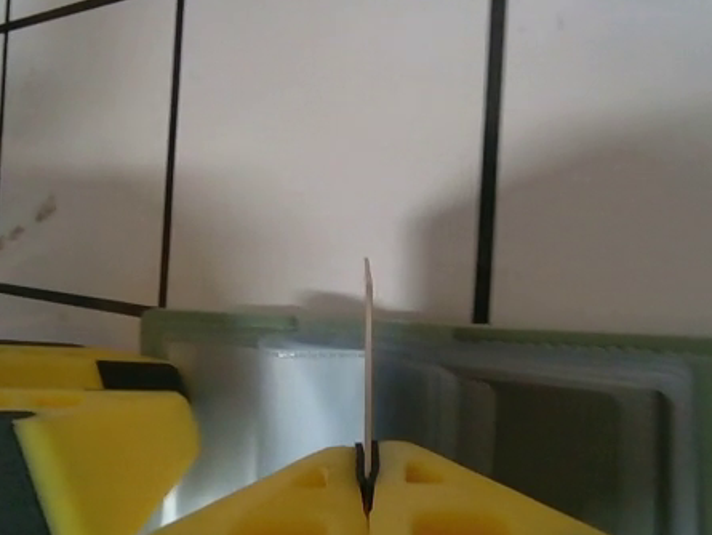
**Question:** I want the one farther from the camera, the point at (445, 255) or the point at (218, 212). Reply in plain English.
**Answer:** The point at (218, 212).

**Question:** I want the one farther from the camera, the point at (180, 229) or the point at (12, 505). Reply in plain English.
**Answer:** The point at (180, 229).

**Question:** is the camera less than 5cm away from the point at (477, 311)
**Answer:** no

**Question:** For this image, is the point at (508, 366) less than 30cm away from the camera?
**Answer:** yes

**Question:** How far does the point at (591, 66) lie from the point of view of this shot? Reply in plain English.
**Answer:** Roughly 12.0cm.

**Question:** Please compute the straight-line distance between the point at (477, 311) and the point at (218, 212). Reply in plain English.
**Answer:** approx 8.0cm

**Question:** Next, the distance between the point at (12, 505) and the point at (508, 366). Reply in plain English.
**Answer:** The distance is about 9.5cm.

